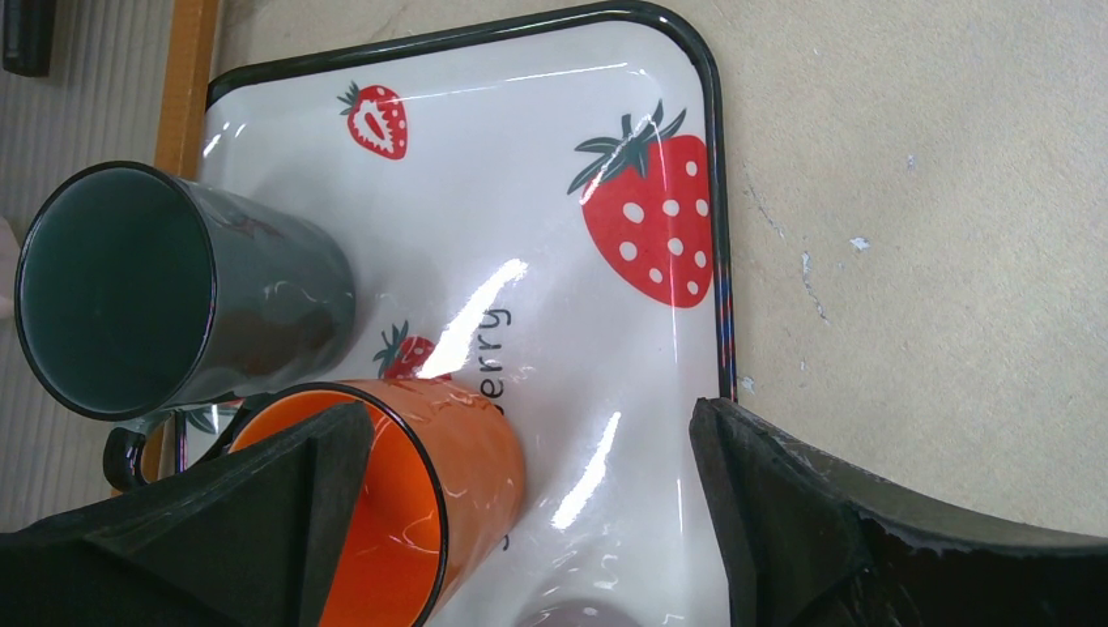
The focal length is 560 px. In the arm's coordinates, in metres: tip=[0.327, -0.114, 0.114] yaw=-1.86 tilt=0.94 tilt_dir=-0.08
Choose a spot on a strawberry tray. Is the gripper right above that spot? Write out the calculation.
Strawberry tray: pixel (498, 150)
Spot straight below the gripper: (602, 396)
Error right in the image ≈ -0.047 m
Error up in the image ≈ 0.109 m
Image right, in the arm's axes = (cos(yaw), sin(yaw)) = (cos(-1.86), sin(-1.86)) = (-0.285, -0.958)
Image up, in the arm's axes = (-sin(yaw), cos(yaw)) = (0.958, -0.285)
Move = error right × image right + error up × image up = -0.047 × (-0.285, -0.958) + 0.109 × (0.958, -0.285) = (0.118, 0.014) m
New position = tip + move = (0.327, -0.114) + (0.118, 0.014) = (0.445, -0.100) m
Distance to move = √(0.118² + 0.014²) = 0.119 m
Lined up (within 0.02 m)? 0.119 ≥ 0.02, so no
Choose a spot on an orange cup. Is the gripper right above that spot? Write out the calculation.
Orange cup: pixel (444, 414)
Spot straight below the gripper: (602, 396)
Error right in the image ≈ -0.044 m
Error up in the image ≈ -0.005 m
Image right, in the arm's axes = (cos(yaw), sin(yaw)) = (cos(-1.86), sin(-1.86)) = (-0.285, -0.958)
Image up, in the arm's axes = (-sin(yaw), cos(yaw)) = (0.958, -0.285)
Move = error right × image right + error up × image up = -0.044 × (-0.285, -0.958) + (-0.005) × (0.958, -0.285) = (0.008, 0.044) m
New position = tip + move = (0.327, -0.114) + (0.008, 0.044) = (0.335, -0.070) m
Distance to move = √(0.008² + 0.044²) = 0.045 m
Lined up (within 0.02 m)? 0.045 ≥ 0.02, so no
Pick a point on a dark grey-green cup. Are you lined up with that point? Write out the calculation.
Dark grey-green cup: pixel (186, 286)
Spot straight below the gripper: (602, 396)
Error right in the image ≈ -0.191 m
Error up in the image ≈ 0.048 m
Image right, in the arm's axes = (cos(yaw), sin(yaw)) = (cos(-1.86), sin(-1.86)) = (-0.285, -0.958)
Image up, in the arm's axes = (-sin(yaw), cos(yaw)) = (0.958, -0.285)
Move = error right × image right + error up × image up = -0.191 × (-0.285, -0.958) + 0.048 × (0.958, -0.285) = (0.100, 0.169) m
New position = tip + move = (0.327, -0.114) + (0.100, 0.169) = (0.427, 0.055) m
Distance to move = √(0.100² + 0.169²) = 0.196 m
Lined up (within 0.02 m)? 0.196 ≥ 0.02, so no
